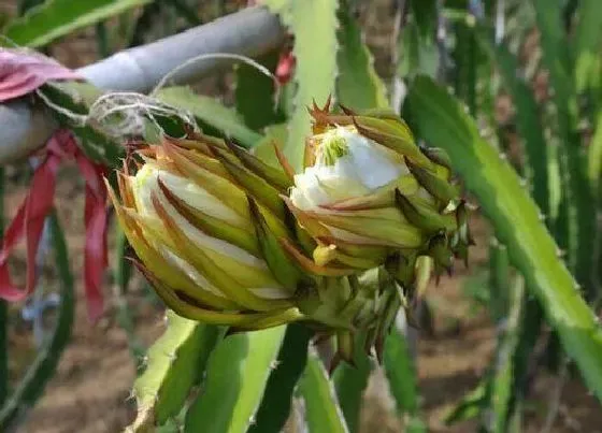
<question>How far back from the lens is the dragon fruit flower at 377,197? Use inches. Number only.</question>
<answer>30.2</answer>
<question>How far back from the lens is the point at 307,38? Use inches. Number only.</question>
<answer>38.6</answer>
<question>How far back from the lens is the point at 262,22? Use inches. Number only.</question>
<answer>41.2</answer>
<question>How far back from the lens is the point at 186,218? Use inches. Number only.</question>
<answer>29.6</answer>
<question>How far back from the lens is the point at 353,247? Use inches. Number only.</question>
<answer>30.5</answer>
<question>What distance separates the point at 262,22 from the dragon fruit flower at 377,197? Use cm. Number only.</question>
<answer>31.3</answer>
